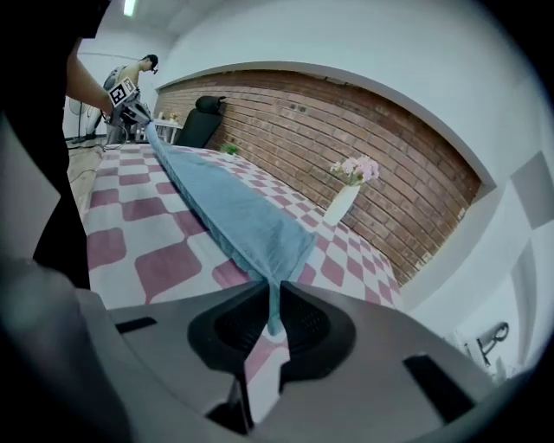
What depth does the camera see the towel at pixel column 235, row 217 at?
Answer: 26.6 cm from the camera.
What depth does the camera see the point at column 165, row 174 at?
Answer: 30.3 cm from the camera.
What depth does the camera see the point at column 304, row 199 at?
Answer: 69.0 cm from the camera.
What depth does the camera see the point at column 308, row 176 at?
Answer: 71.5 cm from the camera.
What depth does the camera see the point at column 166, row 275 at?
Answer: 13.0 cm from the camera.
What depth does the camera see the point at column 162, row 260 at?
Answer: 14.2 cm from the camera.
